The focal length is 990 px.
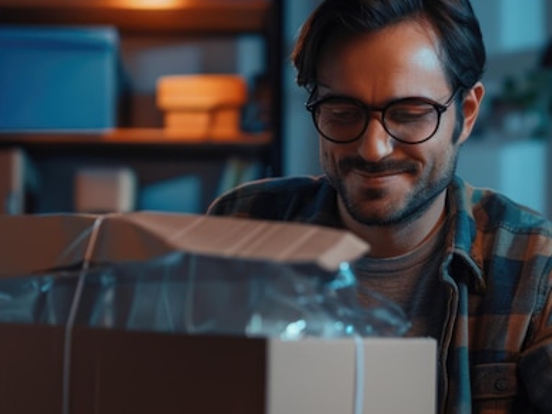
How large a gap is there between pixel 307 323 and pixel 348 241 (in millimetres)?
83

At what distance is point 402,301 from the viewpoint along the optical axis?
1.28m

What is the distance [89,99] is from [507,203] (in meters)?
1.74

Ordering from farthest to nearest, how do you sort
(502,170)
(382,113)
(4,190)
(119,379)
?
(502,170)
(4,190)
(382,113)
(119,379)

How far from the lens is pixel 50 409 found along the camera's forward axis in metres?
0.75

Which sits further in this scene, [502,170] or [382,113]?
[502,170]

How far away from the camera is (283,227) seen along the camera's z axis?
2.36 ft

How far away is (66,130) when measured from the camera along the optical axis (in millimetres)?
2837

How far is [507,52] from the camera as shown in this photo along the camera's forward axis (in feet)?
12.2

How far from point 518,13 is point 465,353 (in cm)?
280

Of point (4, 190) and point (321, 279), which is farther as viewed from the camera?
point (4, 190)

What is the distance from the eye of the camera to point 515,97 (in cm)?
361

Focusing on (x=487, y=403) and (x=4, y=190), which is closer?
(x=487, y=403)

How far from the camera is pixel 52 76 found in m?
2.81

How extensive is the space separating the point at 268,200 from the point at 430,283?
1.02 feet

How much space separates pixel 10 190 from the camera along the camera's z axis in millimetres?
2831

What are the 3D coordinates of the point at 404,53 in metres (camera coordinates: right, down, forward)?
(0.16, -0.19, 1.20)

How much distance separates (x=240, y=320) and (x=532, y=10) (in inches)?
129

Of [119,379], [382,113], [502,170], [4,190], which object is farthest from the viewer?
[502,170]

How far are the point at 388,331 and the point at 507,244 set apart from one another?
52 centimetres

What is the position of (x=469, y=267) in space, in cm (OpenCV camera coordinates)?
(24, 8, 123)

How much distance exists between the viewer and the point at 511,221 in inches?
50.8

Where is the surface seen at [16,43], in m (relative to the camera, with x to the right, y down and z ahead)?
(-0.73, -0.46, 2.83)
